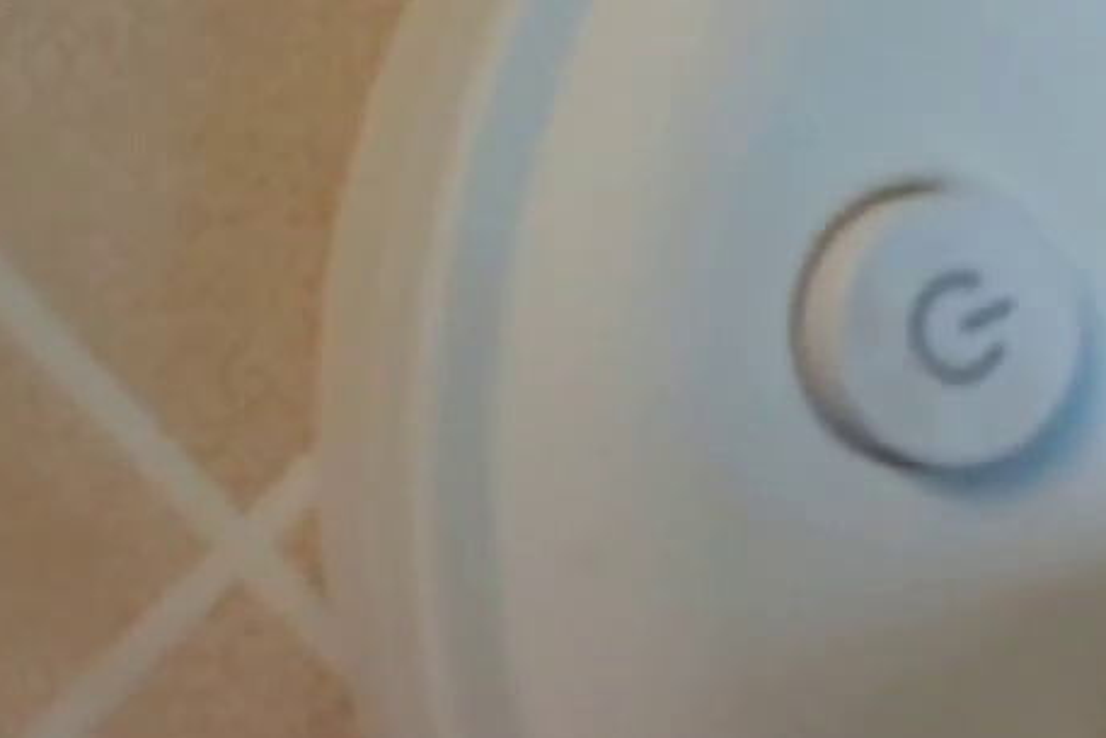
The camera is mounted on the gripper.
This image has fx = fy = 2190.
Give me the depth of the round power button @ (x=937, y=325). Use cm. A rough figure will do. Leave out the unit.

12

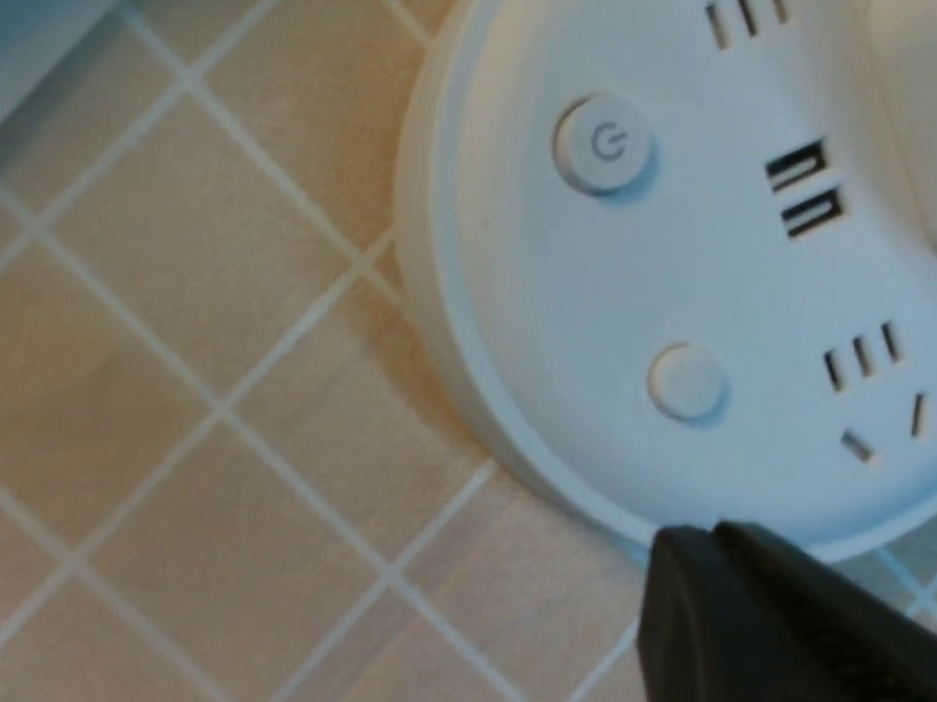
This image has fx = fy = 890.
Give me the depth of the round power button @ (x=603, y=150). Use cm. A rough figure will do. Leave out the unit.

15

